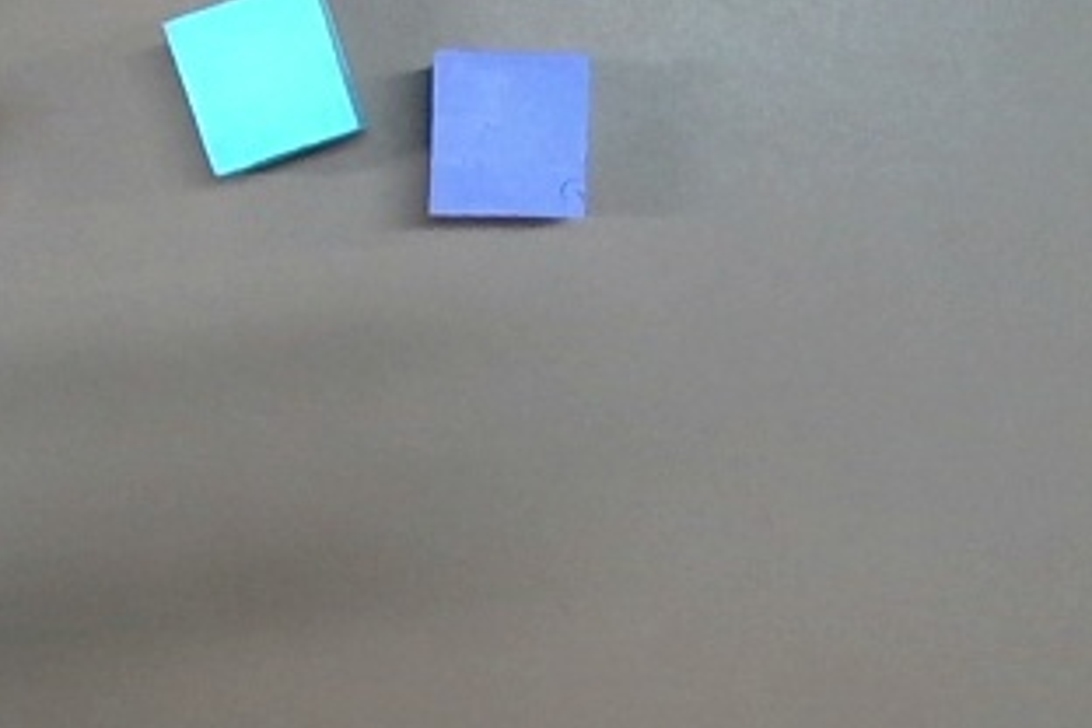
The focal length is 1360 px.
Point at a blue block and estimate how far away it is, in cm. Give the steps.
Location: (260, 54)
Opposite edges: (192, 101), (340, 49)
Size in the image = √((340 - 192)² + (101 - 49)²) = 157 px
Physical size ≈ 6.0 cm
Depth = focal length · physical size / size in the image = 1360 · 6.0 / 157 = 52.0 cm
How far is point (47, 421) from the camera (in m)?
0.604
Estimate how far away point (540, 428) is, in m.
0.594
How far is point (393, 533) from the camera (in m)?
0.608
